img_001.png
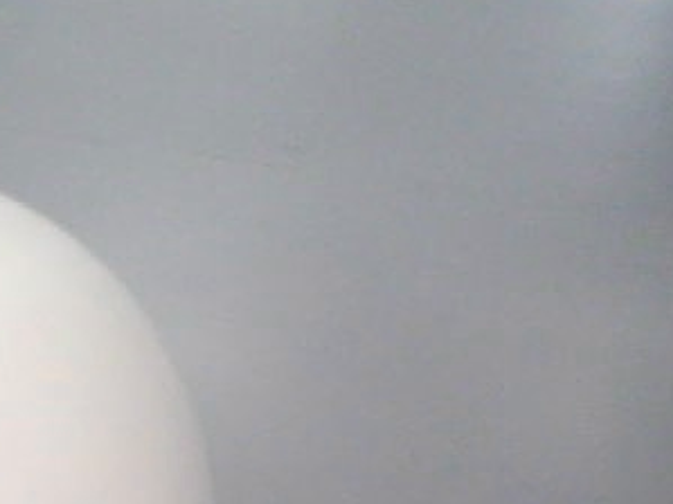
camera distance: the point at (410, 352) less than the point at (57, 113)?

yes

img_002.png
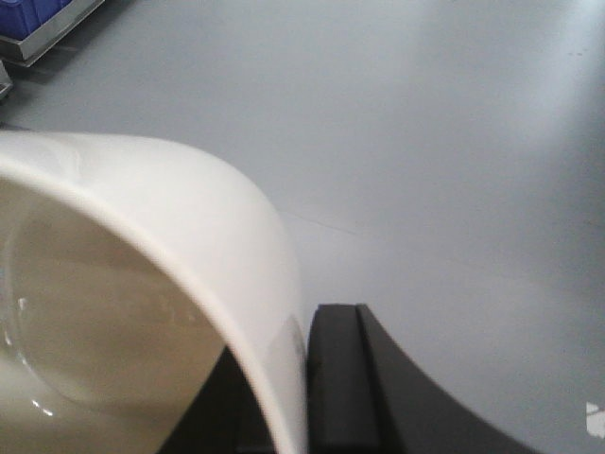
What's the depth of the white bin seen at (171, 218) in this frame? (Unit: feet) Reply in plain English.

It's about 0.3 ft away.

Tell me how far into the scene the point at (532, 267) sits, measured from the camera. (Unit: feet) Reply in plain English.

Roughly 4.3 ft.

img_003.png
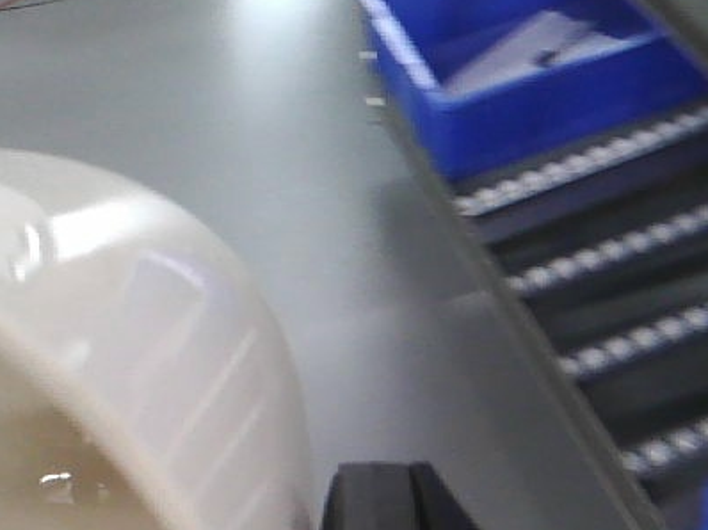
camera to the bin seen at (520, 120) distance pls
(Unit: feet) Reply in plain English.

I'd estimate 3.8 ft.

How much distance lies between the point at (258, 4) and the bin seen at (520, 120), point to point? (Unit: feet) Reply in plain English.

~4.3 ft

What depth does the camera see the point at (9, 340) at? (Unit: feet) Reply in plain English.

0.3 ft.

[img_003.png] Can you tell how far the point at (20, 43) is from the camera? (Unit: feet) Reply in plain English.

The point at (20, 43) sits about 7.1 ft away.

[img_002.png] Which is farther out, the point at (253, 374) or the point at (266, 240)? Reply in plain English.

The point at (266, 240) is farther.

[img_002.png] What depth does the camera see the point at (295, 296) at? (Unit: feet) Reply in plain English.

Its depth is about 0.4 ft.

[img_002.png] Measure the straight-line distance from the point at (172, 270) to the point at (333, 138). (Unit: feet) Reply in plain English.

Somewhere around 5.0 ft.

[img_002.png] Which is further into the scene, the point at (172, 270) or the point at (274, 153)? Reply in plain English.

The point at (274, 153) is the more distant one.

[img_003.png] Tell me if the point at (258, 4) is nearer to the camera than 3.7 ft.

no

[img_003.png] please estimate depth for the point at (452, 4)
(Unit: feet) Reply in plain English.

Close to 4.7 ft.

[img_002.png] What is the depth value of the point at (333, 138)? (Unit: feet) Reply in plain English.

That's 5.1 ft.

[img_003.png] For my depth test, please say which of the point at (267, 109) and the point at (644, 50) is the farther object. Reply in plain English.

I think the point at (267, 109).

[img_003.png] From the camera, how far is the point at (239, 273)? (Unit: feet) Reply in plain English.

Somewhere near 0.4 ft.

